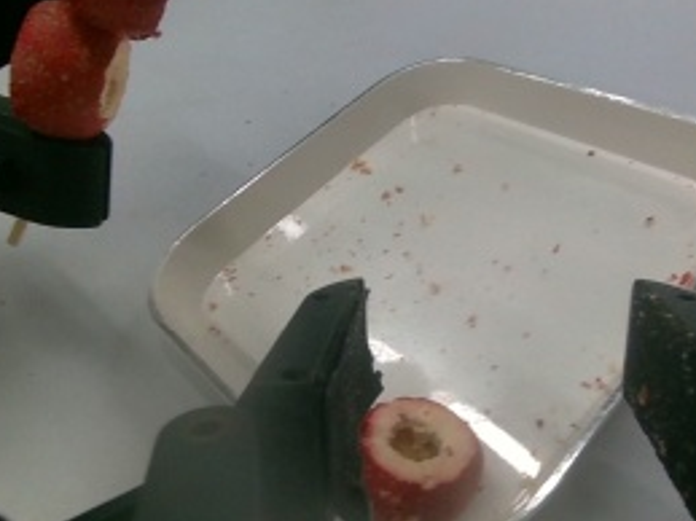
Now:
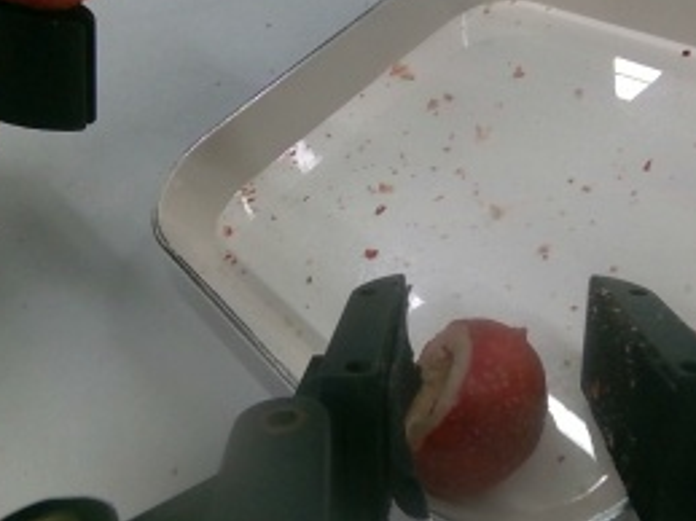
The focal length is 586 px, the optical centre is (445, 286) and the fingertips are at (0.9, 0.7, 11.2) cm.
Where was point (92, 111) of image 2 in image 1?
[106, 210]
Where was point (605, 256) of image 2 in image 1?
[520, 324]
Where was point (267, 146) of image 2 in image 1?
[247, 231]
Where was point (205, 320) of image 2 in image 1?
[192, 384]
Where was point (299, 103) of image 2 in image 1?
[275, 194]
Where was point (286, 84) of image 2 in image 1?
[265, 177]
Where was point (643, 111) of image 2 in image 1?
[555, 202]
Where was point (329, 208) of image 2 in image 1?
[298, 286]
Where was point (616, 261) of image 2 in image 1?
[529, 329]
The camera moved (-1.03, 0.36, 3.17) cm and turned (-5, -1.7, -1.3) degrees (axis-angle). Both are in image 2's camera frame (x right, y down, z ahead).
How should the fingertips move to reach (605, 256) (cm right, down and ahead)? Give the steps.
In image 1: (520, 324)
Lens distortion: small
With the camera's turn undone = (520, 324) rotated by (5, 1.7, 1.3) degrees = (537, 275)
Shift in x = 537 - 605 = -68 px
Pixels from centre = 537 - 445 = 92 px
Depth = (focal length * move right - pixels from centre * move ahead) / shift = (586 * (-1.03) - 92 * 3.17) / (-68) = (-603.58 - 291.64) / (-68) = -895.22 / (-68) = 13.2 cm
Right of the camera = (x - centre x) * depth / focal length = (605 - 445) * 13.2 / 586 = 3.6 cm
Down from the camera = (y - centre y) * depth / focal length = (256 - 286) * 13.2 / 586 = -0.7 cm
Offset = (right, down, depth) - fingertips = (3.6, -0.7, 13.2) - (0.9, 0.7, 11.2) = (2.7, -1.4, 2.0) cm
Between the fingers? no
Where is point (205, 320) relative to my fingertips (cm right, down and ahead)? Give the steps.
In image 1: (192, 384)
Lens distortion: small
With the camera's turn undone = (192, 384) rotated by (5, 1.7, 1.3) degrees = (213, 326)
Shift in x = 213 - 205 = 8 px, too small to triangulate
Estimated depth ≈ 15.4 cm
Right of the camera = (x - centre x) * depth / focal length = (205 - 445) * 15.4 / 586 = -6.3 cm
Down from the camera = (y - centre y) * depth / focal length = (320 - 286) * 15.4 / 586 = 0.9 cm
Offset = (right, down, depth) - fingertips = (-6.3, 0.9, 15.4) - (0.9, 0.7, 11.2) = (-7.2, 0.2, 4.2) cm
Between the fingers? no
